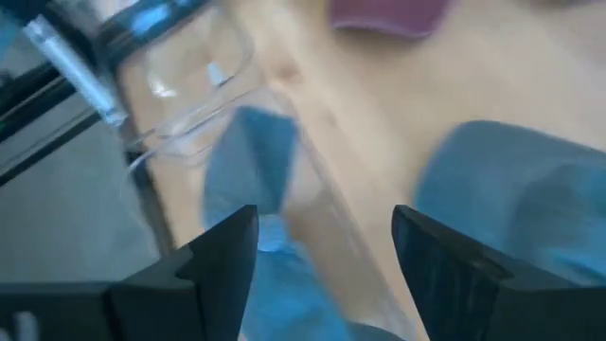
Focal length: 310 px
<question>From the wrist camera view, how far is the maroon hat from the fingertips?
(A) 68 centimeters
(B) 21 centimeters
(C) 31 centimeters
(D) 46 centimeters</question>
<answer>(C)</answer>
